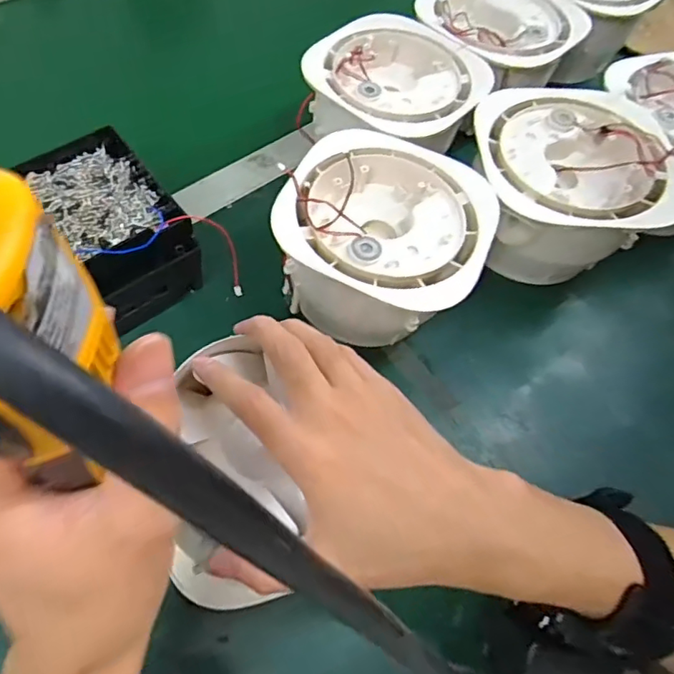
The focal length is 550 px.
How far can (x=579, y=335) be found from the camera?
0.489m

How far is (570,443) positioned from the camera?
423 mm

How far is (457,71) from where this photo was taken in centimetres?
47.2

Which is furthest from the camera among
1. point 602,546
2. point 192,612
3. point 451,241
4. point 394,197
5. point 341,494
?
point 394,197

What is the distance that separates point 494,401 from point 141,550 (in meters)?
0.316

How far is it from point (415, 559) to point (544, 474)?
0.180 meters

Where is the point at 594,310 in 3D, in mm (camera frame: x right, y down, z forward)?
(206, -28, 497)

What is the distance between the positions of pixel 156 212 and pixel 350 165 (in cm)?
14.8

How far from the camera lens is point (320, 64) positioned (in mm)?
450

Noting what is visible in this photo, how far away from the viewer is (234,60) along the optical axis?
1107 mm

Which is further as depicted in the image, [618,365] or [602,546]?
[618,365]

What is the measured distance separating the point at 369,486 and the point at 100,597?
0.129 meters

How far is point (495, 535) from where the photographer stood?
269mm

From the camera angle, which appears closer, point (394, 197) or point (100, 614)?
point (100, 614)

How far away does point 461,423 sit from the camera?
419mm

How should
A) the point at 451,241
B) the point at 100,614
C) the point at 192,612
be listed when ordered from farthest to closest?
the point at 451,241 > the point at 192,612 > the point at 100,614

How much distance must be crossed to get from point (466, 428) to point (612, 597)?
0.148 meters

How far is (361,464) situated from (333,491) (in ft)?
0.057

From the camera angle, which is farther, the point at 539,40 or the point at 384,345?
the point at 539,40

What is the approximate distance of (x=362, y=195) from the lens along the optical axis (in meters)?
0.417

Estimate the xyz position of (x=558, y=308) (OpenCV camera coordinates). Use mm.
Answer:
(177, -29, 492)

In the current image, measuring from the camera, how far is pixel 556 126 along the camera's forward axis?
0.445m

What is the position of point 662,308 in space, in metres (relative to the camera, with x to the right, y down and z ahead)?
(0.268, -0.031, 0.519)
